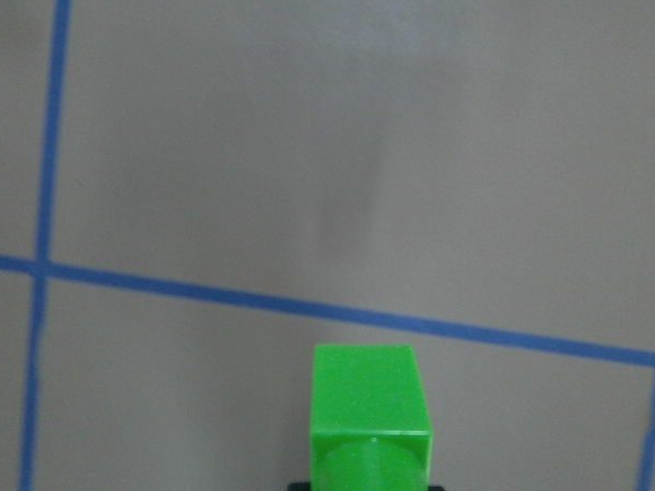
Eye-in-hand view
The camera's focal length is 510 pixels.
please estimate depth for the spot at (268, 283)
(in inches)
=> 12.6in
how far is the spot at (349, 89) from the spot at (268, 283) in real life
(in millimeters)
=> 131mm
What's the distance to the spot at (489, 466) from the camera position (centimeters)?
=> 33.0cm
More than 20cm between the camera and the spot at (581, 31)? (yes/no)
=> Yes
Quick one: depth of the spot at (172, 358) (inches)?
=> 12.9in
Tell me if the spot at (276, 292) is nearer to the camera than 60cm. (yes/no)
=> Yes
